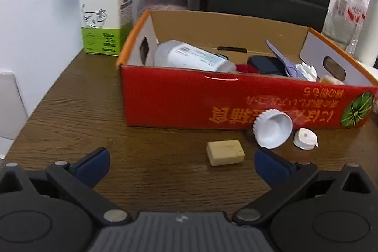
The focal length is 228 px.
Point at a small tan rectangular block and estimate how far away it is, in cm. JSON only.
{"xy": [226, 153], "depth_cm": 19.9}
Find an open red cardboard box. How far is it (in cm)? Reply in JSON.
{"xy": [185, 100], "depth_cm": 21.1}
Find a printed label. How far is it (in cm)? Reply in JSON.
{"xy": [190, 59], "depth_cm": 23.1}
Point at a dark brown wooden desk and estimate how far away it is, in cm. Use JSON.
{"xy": [69, 121], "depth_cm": 23.1}
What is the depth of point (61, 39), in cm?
54.2
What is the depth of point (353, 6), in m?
0.427
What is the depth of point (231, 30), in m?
0.405
